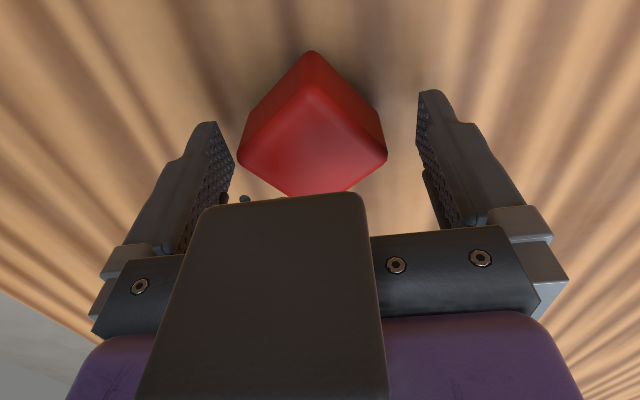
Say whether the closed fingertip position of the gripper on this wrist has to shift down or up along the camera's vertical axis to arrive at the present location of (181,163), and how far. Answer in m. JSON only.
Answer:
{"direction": "down", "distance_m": 0.019}

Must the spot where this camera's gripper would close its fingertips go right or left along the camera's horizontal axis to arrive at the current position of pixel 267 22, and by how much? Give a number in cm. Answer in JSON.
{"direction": "left", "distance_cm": 2.3}

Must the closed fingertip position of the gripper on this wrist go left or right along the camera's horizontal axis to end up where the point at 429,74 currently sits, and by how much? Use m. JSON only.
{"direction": "right", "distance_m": 0.057}

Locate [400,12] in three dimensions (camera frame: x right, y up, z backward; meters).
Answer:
(0.036, 0.085, -0.141)

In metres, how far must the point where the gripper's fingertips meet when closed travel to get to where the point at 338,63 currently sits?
0.036

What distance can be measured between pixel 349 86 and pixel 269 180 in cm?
6.2

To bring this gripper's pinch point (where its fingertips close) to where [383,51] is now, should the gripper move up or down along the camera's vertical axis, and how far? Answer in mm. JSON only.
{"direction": "up", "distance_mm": 39}

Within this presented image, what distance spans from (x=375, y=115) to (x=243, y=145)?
0.070 meters

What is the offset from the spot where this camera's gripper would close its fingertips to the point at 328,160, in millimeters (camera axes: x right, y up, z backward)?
(5, -16, 10)

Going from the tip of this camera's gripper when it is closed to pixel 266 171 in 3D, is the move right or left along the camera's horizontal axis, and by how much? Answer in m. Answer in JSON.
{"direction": "left", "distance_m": 0.025}

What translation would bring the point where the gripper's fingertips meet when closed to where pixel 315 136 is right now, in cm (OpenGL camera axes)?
(-0.1, -0.6, 1.9)

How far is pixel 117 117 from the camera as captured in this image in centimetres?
18.0

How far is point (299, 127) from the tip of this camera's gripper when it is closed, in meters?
0.024

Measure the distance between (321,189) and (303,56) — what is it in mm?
63

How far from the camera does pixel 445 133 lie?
11.5 cm

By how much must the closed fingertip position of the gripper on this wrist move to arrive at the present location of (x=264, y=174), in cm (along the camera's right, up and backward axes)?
(-2.6, -2.2, 0.4)

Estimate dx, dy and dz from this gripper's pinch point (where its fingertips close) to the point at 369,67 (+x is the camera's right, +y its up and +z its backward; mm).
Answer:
(26, 33, -4)

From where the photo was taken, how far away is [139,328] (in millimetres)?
68

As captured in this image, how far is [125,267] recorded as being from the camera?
81mm

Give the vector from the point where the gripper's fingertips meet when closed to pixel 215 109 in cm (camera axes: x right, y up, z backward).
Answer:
(-5.8, 1.7, -2.1)
